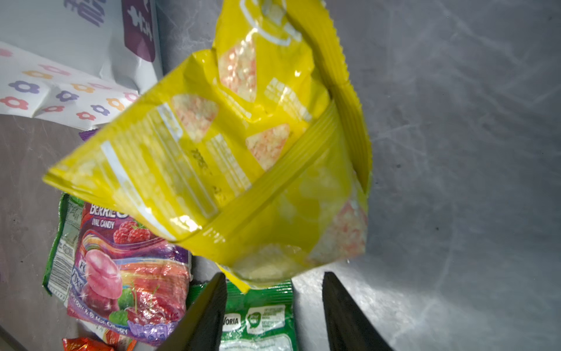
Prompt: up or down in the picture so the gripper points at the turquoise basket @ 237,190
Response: Not found.

